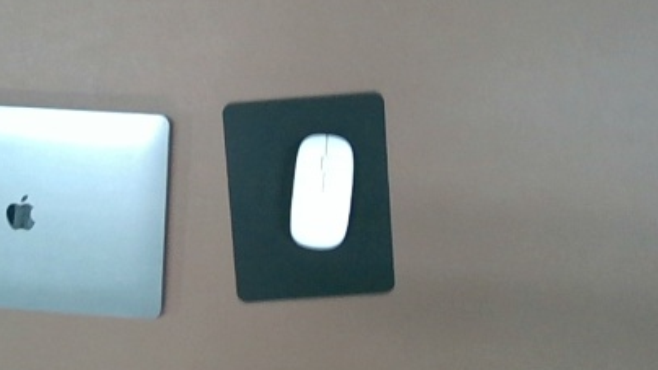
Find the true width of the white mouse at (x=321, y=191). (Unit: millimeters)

roughly 56 millimeters

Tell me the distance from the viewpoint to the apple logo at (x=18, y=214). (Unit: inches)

roughly 25.7 inches

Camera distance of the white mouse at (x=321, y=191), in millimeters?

roughly 622 millimeters

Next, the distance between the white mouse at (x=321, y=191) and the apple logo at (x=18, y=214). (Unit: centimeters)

roughly 31.3 centimeters

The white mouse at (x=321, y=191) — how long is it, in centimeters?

roughly 11.6 centimeters

